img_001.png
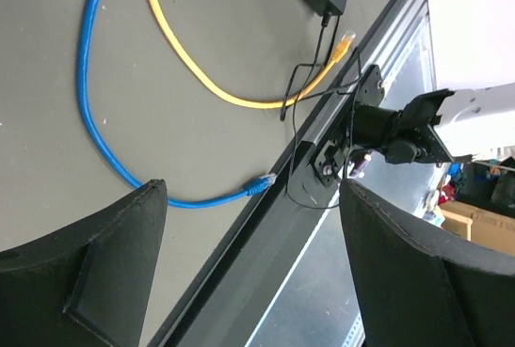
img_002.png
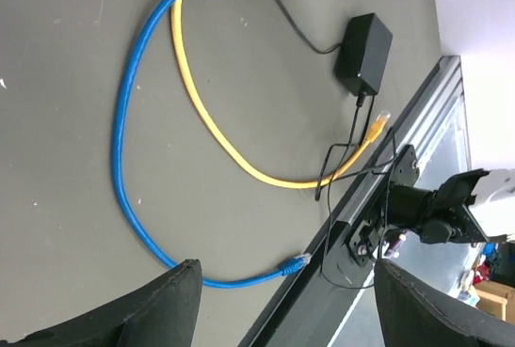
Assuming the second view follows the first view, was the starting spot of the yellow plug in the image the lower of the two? no
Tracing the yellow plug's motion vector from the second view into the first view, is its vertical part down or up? up
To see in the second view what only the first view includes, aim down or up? down
